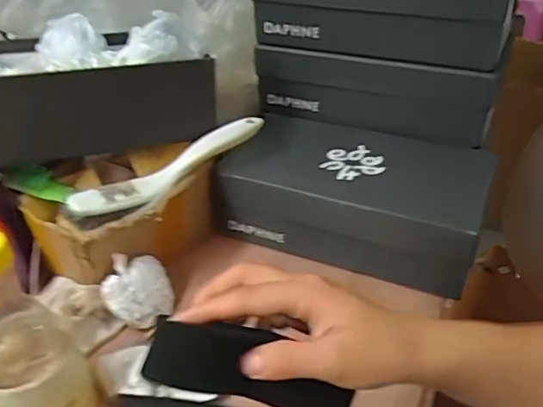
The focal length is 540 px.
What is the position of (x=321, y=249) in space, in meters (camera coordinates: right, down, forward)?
(0.057, 0.053, 0.621)

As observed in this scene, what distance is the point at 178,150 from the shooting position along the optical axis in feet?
2.057

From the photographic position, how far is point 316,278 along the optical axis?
31.1cm

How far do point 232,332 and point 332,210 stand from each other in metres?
0.301

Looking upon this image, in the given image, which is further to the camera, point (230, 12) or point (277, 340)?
point (230, 12)

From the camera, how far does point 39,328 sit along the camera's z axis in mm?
466

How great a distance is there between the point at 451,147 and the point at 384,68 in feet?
0.420

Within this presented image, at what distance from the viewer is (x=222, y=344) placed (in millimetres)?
297

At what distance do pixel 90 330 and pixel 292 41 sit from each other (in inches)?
16.64

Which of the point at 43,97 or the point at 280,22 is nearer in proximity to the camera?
the point at 43,97

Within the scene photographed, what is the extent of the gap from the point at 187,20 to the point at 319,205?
0.295 m

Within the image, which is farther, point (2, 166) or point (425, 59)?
point (425, 59)

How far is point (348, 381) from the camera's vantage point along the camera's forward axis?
0.958ft

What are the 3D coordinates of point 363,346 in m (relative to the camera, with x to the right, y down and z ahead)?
(0.049, 0.077, 0.291)

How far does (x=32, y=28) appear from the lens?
728mm

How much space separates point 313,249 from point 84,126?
286 millimetres

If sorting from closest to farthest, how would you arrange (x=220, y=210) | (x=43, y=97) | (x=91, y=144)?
(x=43, y=97)
(x=91, y=144)
(x=220, y=210)

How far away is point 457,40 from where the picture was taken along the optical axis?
60.3 cm

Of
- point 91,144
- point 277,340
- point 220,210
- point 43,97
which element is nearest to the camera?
point 277,340

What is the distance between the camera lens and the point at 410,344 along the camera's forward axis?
0.995ft

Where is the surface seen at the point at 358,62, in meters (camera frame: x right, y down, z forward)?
(0.107, -0.173, 0.665)

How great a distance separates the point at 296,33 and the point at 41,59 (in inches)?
12.00

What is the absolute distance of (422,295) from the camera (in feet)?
1.972
